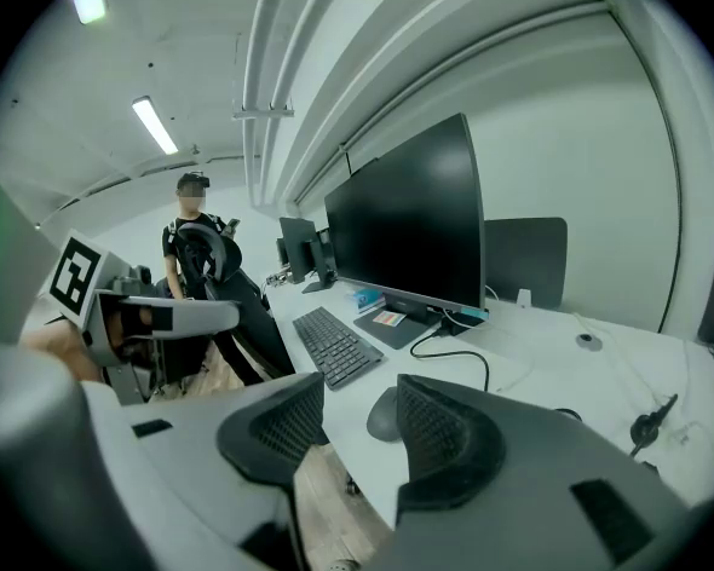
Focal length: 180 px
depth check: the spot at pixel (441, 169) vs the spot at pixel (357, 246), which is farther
The spot at pixel (357, 246)

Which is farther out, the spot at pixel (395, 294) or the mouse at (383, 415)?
The spot at pixel (395, 294)

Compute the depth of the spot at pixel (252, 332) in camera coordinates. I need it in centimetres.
~35.8 centimetres

